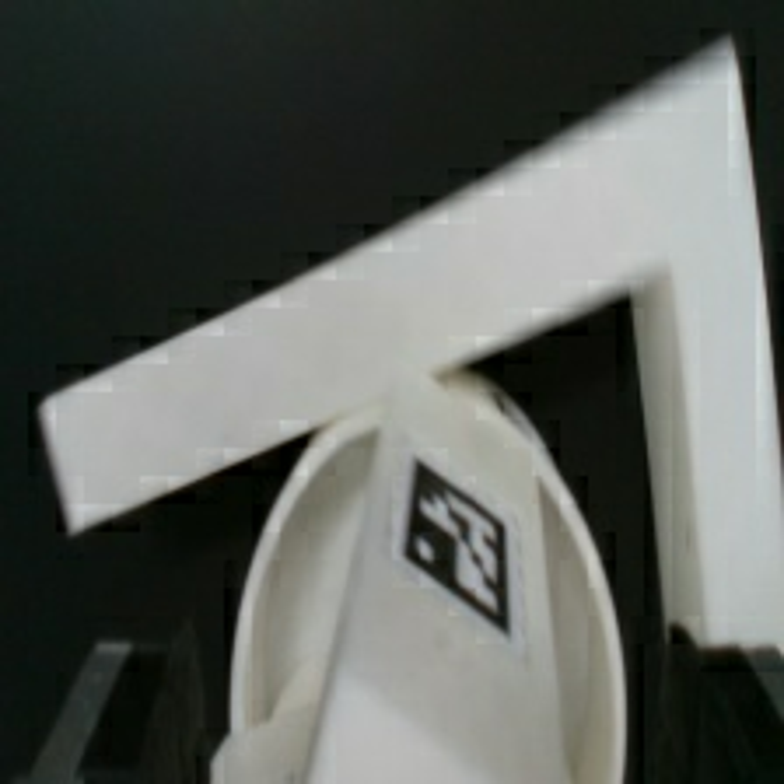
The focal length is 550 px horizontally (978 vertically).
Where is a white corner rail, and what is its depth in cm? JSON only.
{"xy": [421, 299], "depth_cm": 13.2}
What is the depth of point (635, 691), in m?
0.170
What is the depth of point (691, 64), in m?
0.151
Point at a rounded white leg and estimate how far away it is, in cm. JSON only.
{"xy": [414, 596], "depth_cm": 8.7}
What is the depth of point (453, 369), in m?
0.141
